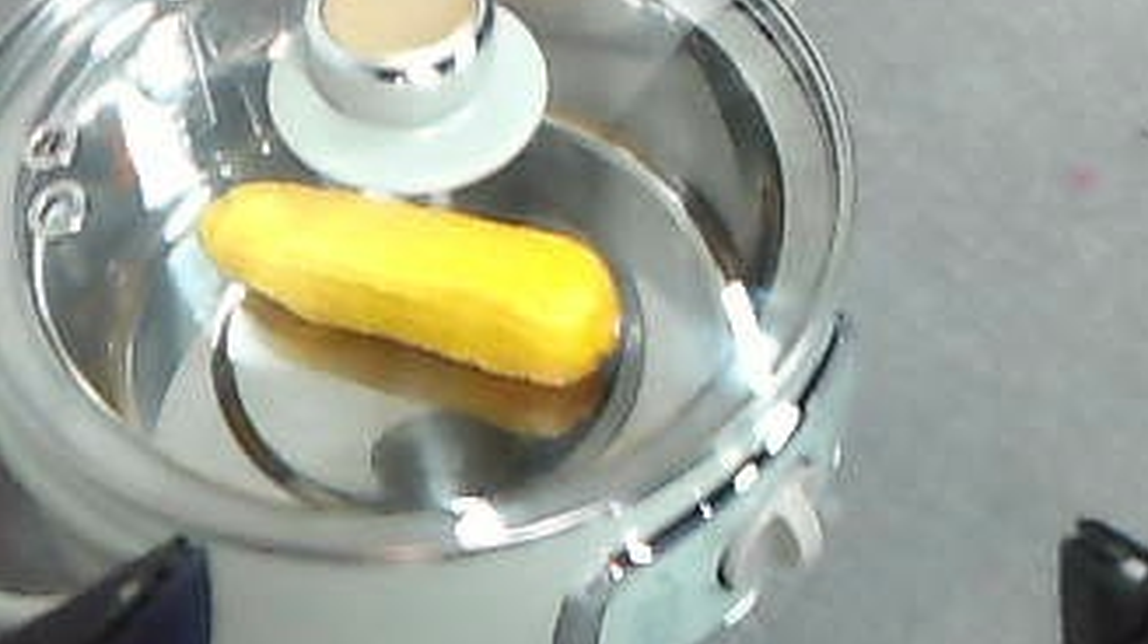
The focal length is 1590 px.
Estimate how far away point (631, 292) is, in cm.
52.5
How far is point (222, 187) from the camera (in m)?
0.492
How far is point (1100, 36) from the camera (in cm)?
64.7
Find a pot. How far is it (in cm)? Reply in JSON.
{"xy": [404, 614], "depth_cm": 37.9}
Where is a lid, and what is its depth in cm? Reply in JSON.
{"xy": [407, 22], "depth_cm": 38.0}
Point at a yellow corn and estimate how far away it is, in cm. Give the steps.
Pixel: (418, 285)
Endpoints: (200, 234), (624, 327)
Apparent span = sqrt((624 - 200)^2 + (327 - 234)^2) = 434 px
Real span ≈ 13.3 cm
Distance from the camera = focal length * real span / apparent span = 1590 * 13.3 / 434 = 48.7 cm
